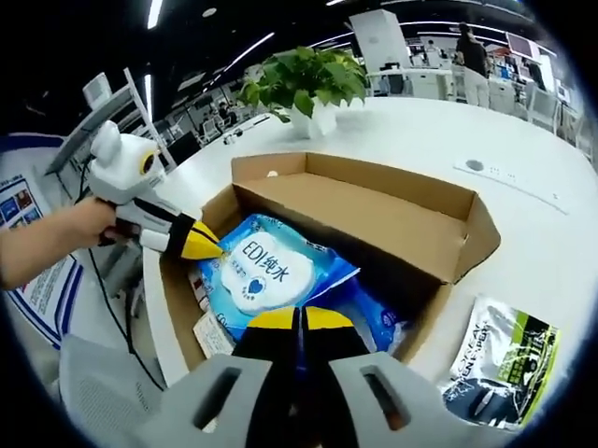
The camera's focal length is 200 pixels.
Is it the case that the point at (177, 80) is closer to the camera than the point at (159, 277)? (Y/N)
N
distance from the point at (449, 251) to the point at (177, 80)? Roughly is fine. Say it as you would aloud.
six thousand four hundred fifty-one millimetres
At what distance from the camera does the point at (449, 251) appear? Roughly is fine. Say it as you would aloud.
one hundred sixteen millimetres
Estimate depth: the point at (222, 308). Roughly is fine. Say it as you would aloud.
one hundred fifty-four millimetres
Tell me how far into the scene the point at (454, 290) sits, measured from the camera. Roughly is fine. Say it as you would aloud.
one hundred forty-six millimetres
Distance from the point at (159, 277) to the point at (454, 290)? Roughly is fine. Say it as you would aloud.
four hundred ninety-eight millimetres
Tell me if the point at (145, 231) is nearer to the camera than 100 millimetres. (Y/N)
N
